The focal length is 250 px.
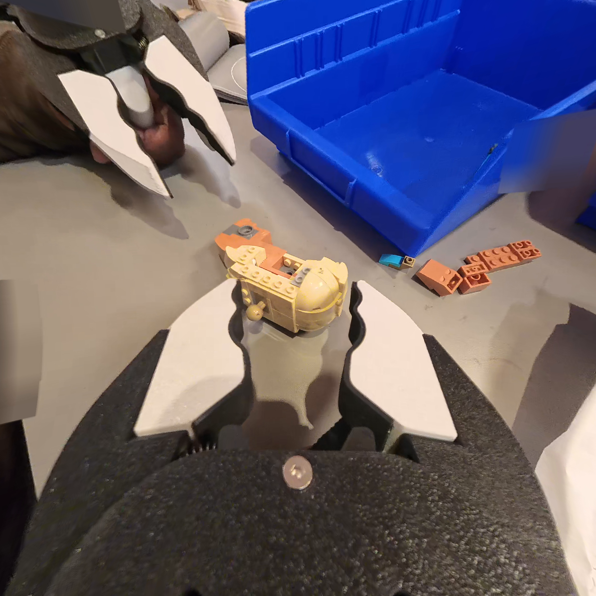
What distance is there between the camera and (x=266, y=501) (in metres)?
0.046

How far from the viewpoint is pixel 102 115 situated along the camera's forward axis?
0.526ft

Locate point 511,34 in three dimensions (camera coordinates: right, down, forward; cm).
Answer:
(22.7, -28.1, 26.6)

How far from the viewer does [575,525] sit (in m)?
0.099

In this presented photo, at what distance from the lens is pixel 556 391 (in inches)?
5.86

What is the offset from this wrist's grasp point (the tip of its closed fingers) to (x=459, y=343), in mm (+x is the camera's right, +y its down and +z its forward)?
(107, 38, 21)

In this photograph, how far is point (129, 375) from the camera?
7.3 centimetres

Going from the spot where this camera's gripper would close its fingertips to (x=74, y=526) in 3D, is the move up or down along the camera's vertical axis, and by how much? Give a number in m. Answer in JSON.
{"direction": "down", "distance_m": 0.050}

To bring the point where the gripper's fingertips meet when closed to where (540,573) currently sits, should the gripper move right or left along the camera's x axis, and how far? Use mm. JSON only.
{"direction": "right", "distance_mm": 41}

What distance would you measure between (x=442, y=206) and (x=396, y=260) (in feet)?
0.263

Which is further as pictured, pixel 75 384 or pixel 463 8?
pixel 463 8

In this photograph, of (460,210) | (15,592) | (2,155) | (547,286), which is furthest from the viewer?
(2,155)

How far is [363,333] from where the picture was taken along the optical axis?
0.092 m

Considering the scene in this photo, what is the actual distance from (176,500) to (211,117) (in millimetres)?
216

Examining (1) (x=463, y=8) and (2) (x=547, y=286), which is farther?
(1) (x=463, y=8)

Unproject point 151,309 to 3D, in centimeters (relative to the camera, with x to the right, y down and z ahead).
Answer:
(-10.9, 0.9, 18.6)

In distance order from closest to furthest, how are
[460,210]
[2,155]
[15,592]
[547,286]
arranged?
[15,592], [460,210], [547,286], [2,155]

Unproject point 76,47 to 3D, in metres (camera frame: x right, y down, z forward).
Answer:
(-0.140, -0.158, 0.158)

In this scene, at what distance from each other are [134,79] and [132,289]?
15.9 centimetres

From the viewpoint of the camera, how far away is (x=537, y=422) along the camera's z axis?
5.60 inches

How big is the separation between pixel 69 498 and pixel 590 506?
0.179 meters

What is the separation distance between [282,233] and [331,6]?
19.8 centimetres

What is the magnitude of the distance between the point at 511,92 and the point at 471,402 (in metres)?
0.397

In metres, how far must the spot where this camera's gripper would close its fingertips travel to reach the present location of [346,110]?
0.256

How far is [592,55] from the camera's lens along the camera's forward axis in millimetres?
231

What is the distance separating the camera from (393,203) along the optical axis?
0.512ft
